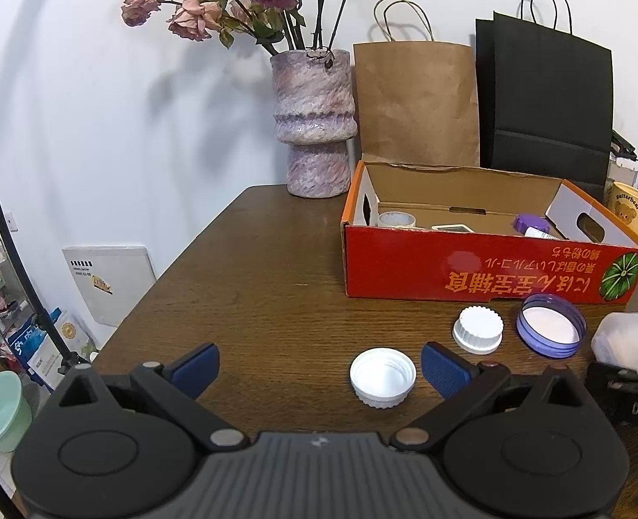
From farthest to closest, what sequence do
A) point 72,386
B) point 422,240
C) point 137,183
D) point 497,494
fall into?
point 137,183, point 422,240, point 72,386, point 497,494

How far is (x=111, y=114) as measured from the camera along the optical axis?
58.6 cm

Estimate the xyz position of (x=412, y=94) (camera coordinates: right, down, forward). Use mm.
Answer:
(149, -266, 445)

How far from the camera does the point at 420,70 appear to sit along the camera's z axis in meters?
0.423

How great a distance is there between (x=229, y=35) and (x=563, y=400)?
0.501 m

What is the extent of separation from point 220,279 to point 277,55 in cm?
33.4

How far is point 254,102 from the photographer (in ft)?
1.795

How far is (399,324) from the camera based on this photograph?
246 millimetres

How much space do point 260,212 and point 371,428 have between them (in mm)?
373

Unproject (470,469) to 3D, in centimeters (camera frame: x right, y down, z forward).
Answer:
(2.8, 3.9, 4.5)

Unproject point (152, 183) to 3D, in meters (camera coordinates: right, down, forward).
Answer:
(-0.396, -0.184, 0.666)

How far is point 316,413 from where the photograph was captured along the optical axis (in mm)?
180

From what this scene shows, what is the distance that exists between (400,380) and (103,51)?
865 millimetres

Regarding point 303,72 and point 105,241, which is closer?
point 303,72

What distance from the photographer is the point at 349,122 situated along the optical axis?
457 millimetres

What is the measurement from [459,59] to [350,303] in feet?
1.420

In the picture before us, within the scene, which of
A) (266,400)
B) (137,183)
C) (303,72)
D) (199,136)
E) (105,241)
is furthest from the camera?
(105,241)

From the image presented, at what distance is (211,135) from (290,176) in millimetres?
222

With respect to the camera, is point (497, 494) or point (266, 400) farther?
point (266, 400)

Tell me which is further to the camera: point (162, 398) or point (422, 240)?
point (422, 240)

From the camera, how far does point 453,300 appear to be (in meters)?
0.259

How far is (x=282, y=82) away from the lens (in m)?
0.416

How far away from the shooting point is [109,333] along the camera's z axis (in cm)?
100.7
